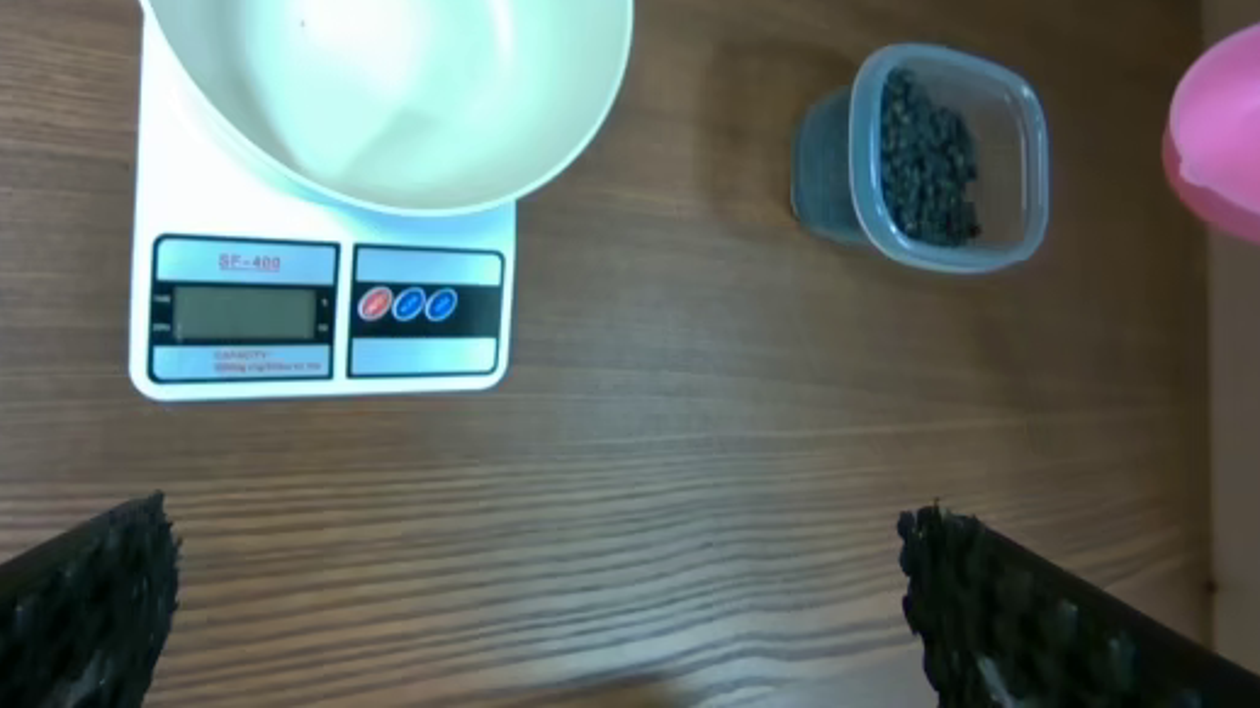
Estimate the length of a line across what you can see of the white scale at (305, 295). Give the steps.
True size ≈ 14.9 cm
Edge pixels: (137, 213), (513, 230)
Size in pixels = √((513 − 137)² + (230 − 213)²) = 376 px
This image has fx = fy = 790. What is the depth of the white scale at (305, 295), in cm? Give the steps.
Depth = focal length × true size ÷ size in pixels = 790 × 14.9 ÷ 376 = 31.3 cm
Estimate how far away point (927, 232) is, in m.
0.45
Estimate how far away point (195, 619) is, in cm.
30.6
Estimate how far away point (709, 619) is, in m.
0.43
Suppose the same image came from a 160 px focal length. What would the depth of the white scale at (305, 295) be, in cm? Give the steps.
Depth = focal length × true size ÷ size in pixels = 160 × 14.9 ÷ 376 = 6.3 cm
